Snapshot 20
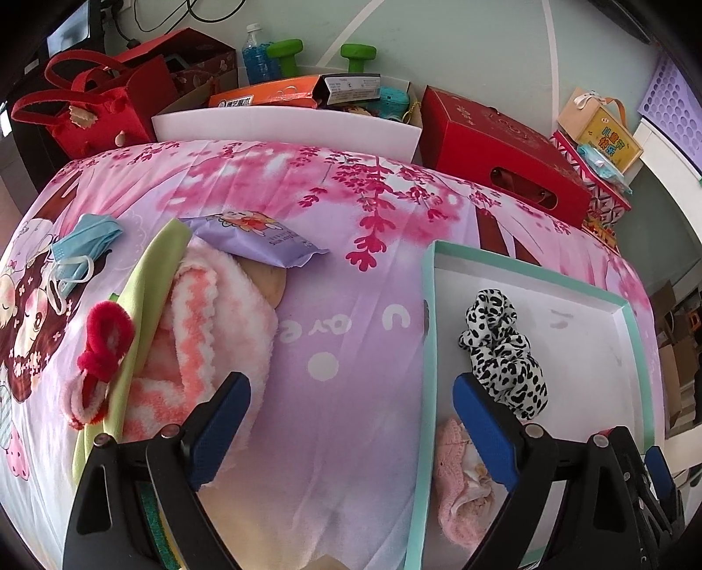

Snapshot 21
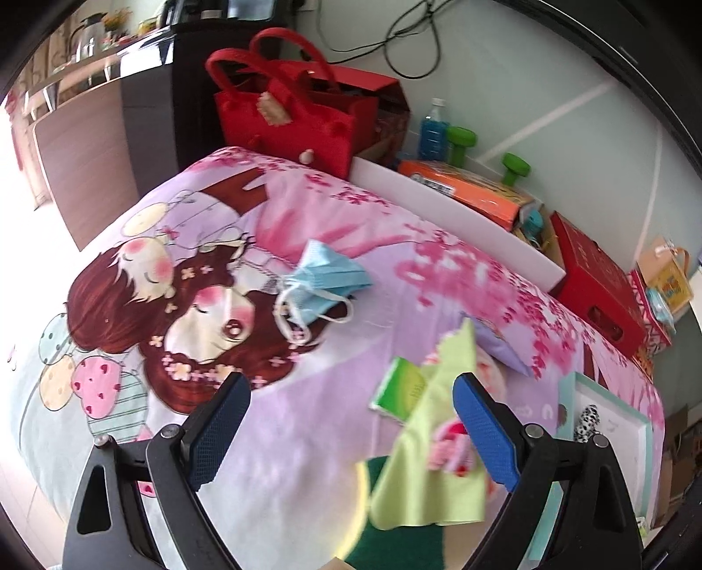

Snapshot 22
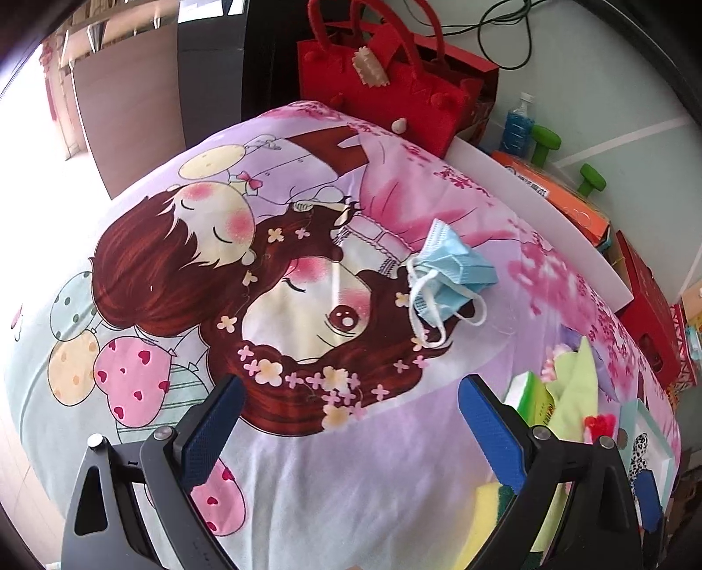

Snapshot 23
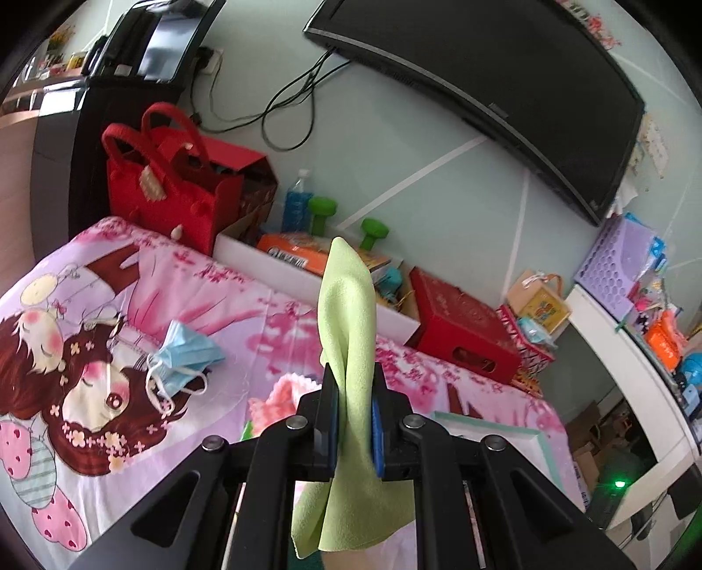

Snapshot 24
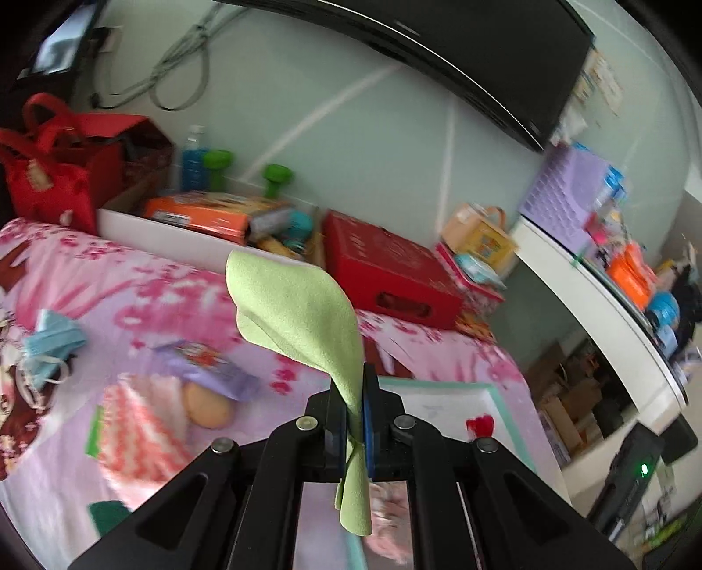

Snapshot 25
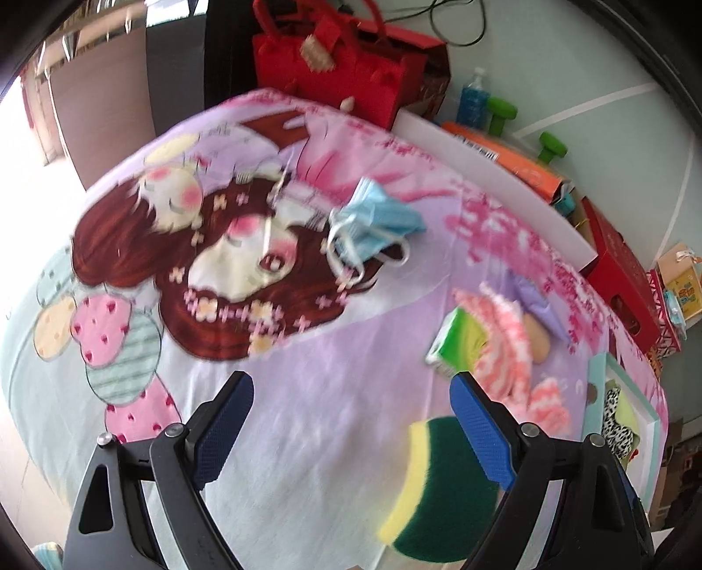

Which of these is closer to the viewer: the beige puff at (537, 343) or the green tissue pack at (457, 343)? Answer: green tissue pack
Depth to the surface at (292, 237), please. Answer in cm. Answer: 21.3
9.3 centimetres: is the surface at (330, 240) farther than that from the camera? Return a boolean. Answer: True
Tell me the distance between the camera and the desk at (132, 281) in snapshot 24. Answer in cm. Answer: 26.9
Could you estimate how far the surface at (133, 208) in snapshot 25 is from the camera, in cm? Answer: 17.7
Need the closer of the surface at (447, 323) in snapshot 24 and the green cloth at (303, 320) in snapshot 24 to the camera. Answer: green cloth at (303, 320) in snapshot 24
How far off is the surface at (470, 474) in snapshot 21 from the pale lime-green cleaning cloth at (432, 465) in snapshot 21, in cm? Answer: 2.8
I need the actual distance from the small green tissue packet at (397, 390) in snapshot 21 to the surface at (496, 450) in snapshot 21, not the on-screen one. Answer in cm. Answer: 13.1
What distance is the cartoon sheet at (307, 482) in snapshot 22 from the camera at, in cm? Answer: 12.6
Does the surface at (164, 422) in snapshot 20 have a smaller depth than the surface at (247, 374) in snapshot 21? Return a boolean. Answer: True
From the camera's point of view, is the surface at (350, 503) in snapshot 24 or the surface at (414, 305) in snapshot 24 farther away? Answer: surface at (414, 305) in snapshot 24
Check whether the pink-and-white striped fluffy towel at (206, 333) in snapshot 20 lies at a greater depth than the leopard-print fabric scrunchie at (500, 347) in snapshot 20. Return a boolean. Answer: False
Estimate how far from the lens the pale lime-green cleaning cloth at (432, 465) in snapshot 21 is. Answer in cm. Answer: 13.6
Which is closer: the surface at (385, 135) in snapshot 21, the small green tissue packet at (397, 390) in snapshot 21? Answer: small green tissue packet at (397, 390) in snapshot 21
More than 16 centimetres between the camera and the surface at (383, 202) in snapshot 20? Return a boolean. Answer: True
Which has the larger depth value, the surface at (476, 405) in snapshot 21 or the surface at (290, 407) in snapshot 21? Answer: surface at (290, 407) in snapshot 21
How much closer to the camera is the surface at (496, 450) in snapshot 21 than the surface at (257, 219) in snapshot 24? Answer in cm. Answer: 31.2
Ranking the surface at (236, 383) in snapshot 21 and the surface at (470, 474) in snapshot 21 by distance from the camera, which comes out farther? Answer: surface at (470, 474) in snapshot 21
